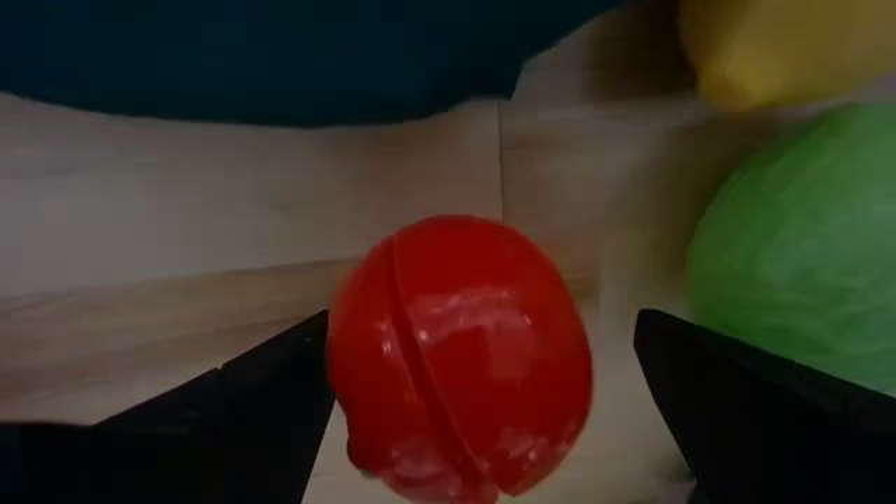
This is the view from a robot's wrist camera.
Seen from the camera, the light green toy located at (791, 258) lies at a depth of 80 mm.
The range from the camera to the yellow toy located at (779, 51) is 74 mm.
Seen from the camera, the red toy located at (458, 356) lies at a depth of 70 mm.
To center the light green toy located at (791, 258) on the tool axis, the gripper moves 51 mm right and 27 mm up.
